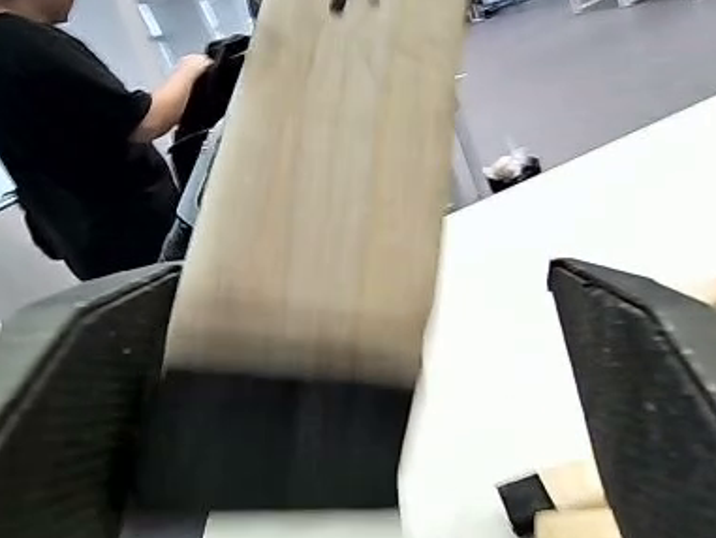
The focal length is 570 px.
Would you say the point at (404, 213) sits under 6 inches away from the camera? Yes.
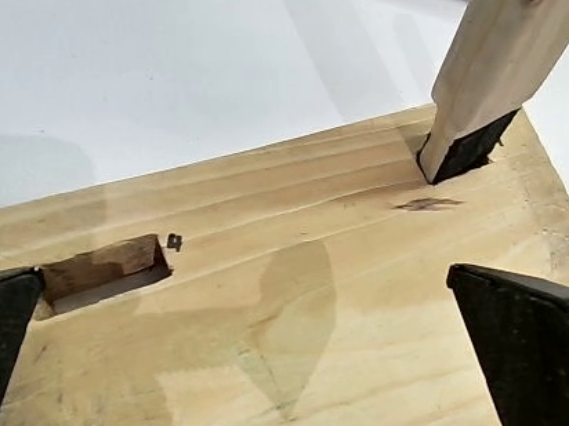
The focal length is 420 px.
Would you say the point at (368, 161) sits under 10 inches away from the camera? Yes.
